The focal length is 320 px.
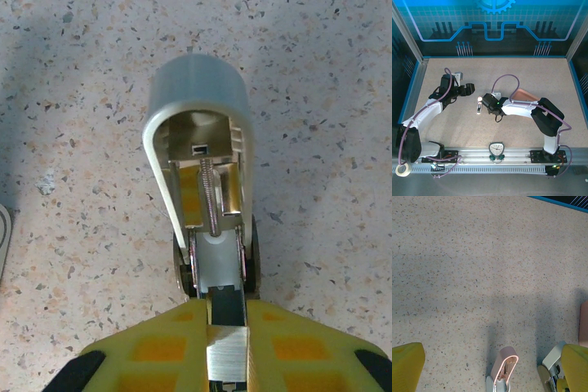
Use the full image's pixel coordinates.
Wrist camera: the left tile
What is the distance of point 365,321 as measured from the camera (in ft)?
0.38

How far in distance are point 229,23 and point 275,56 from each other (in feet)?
0.08

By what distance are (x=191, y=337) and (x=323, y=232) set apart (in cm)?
7.4

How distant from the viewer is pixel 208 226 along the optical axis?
9.4cm

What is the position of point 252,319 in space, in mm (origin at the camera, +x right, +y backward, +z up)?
(14, -75, -30)

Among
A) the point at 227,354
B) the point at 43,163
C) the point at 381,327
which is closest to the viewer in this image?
the point at 227,354

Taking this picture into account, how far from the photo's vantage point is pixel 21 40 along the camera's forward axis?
142 millimetres

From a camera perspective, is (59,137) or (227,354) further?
(59,137)

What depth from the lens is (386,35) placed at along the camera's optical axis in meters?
0.12

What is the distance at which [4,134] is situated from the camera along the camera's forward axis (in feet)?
0.46

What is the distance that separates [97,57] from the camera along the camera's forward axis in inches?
5.40

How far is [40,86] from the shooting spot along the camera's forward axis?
139mm

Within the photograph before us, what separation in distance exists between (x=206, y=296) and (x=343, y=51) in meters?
0.11

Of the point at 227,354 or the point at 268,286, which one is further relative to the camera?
the point at 268,286

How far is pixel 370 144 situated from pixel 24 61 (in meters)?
0.15

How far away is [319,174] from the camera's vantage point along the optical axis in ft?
0.40

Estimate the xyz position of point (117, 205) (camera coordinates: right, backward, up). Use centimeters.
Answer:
(-3.1, -13.0, -0.4)

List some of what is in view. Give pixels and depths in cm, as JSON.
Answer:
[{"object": "open lid", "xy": [198, 130], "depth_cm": 7.2}]
